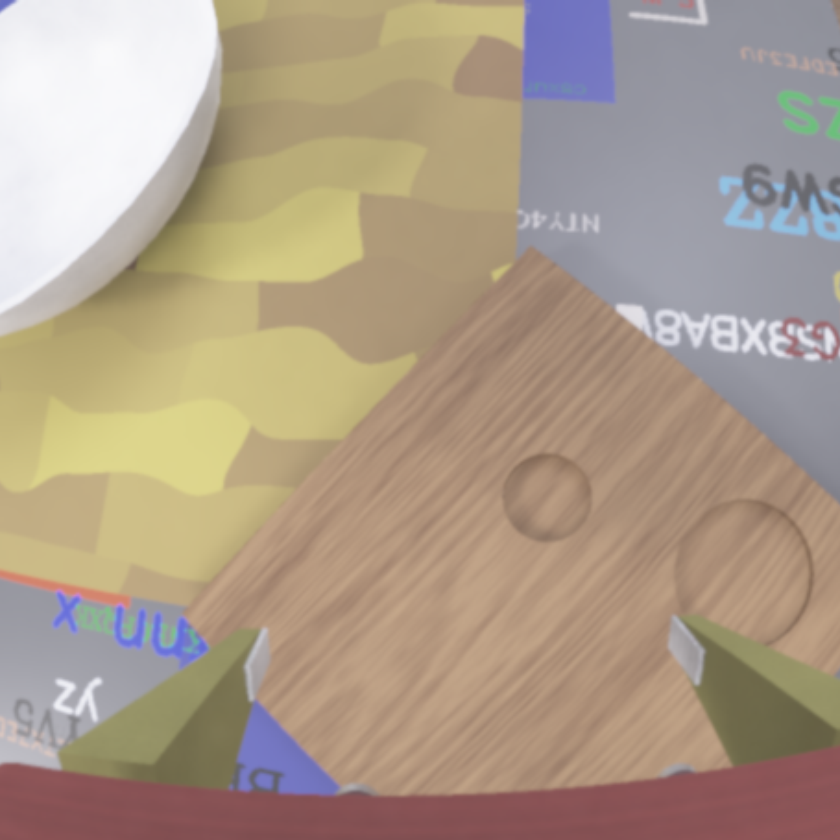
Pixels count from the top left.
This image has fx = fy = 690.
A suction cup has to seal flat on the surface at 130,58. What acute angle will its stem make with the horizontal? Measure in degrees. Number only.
45
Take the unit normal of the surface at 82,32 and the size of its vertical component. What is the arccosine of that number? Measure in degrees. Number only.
57
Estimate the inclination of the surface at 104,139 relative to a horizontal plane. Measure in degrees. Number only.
0
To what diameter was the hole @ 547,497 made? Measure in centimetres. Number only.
2.4
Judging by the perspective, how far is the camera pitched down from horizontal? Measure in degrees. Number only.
72
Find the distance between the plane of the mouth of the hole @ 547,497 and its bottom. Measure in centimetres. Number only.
0.4
